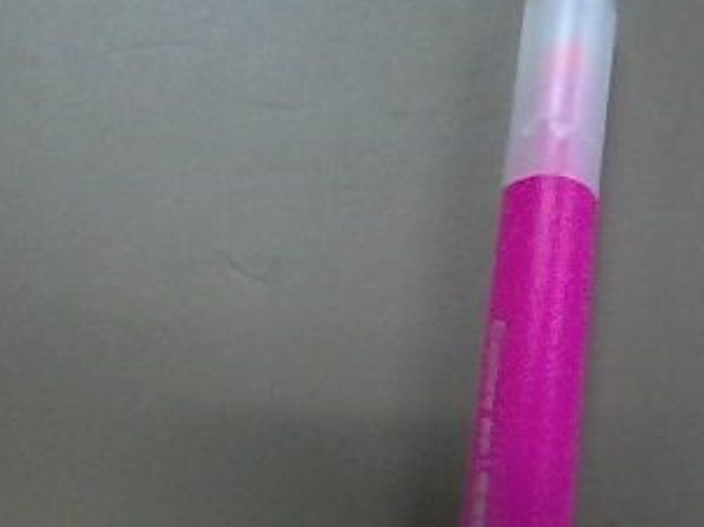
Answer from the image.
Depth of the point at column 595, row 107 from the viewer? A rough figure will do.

17 centimetres.

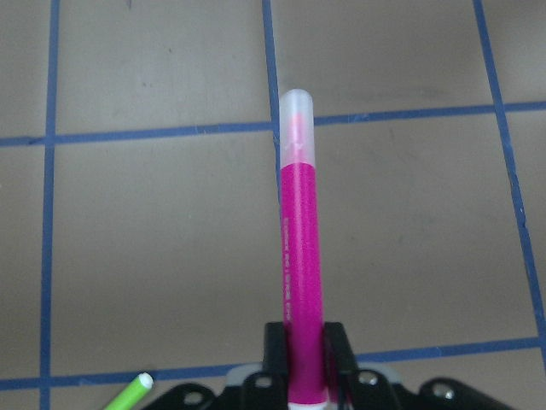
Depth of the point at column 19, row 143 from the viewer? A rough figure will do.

42 centimetres.

